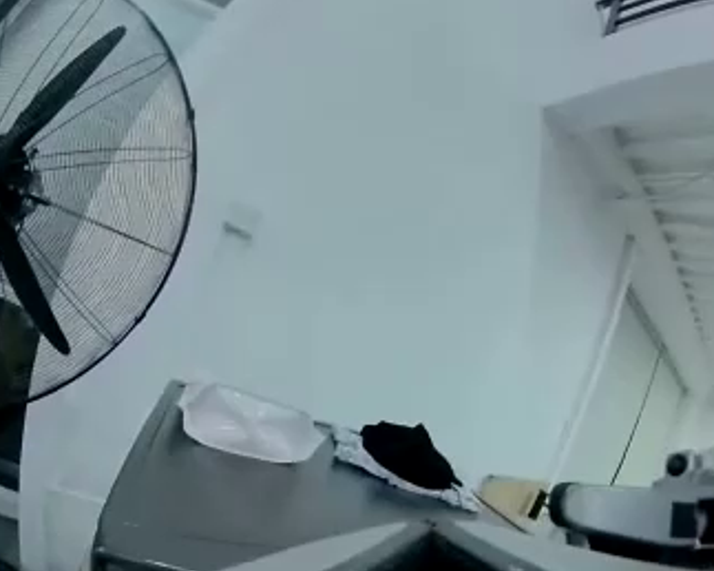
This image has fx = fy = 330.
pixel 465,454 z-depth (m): 1.2
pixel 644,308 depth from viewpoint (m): 2.2
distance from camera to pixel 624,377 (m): 2.1
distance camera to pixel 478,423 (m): 1.3
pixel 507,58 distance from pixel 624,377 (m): 2.5
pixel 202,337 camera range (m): 0.9
